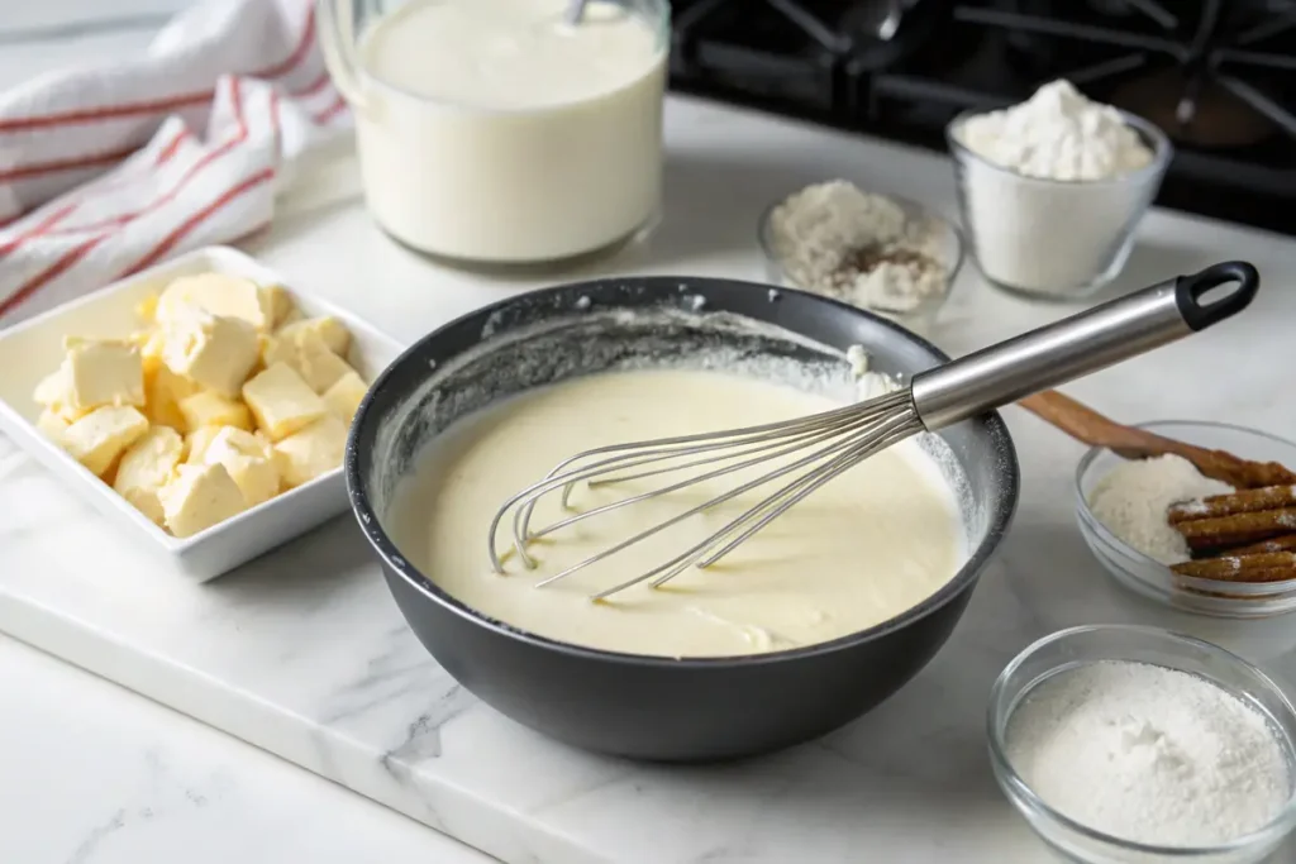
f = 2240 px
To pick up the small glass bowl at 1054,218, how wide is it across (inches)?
3.3 in
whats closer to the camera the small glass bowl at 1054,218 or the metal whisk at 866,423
the metal whisk
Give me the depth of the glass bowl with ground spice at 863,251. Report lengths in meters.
0.928 m
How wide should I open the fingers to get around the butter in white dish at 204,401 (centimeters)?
11.1 cm
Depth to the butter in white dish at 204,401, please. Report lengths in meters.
0.815 m
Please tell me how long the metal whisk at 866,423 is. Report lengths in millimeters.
261 mm
